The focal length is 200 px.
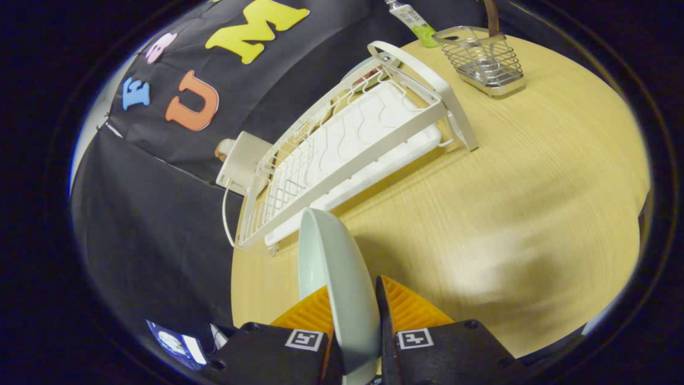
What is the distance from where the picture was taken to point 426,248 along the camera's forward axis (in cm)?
15.8

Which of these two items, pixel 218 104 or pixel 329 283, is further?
pixel 218 104

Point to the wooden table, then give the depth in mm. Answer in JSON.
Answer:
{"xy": [515, 190], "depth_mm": 116}

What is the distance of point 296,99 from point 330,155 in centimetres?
54.2

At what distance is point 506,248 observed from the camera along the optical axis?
0.338ft

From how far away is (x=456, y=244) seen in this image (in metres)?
0.138

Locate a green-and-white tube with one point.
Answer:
(412, 19)

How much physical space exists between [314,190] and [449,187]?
13.5cm

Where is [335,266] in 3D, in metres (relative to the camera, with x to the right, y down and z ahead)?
(-0.004, 0.044, 0.094)

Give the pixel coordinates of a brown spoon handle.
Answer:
(491, 15)

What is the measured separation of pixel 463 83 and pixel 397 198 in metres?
0.246

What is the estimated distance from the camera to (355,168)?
0.587ft

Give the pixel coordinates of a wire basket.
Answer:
(483, 60)

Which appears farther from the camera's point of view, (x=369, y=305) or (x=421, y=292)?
(x=421, y=292)

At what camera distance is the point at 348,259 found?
4.02 inches

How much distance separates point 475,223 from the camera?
13.4cm

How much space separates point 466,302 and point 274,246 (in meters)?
0.359

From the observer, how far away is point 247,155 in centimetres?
55.3

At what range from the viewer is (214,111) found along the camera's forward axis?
0.654m

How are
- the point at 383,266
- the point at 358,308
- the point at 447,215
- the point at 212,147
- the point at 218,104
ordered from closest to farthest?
the point at 358,308 → the point at 447,215 → the point at 383,266 → the point at 218,104 → the point at 212,147

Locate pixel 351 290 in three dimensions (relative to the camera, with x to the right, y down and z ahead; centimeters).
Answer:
(0.3, 5.5, 8.5)

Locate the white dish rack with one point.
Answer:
(357, 142)

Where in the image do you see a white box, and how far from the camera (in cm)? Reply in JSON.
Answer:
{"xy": [241, 157], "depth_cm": 52.7}
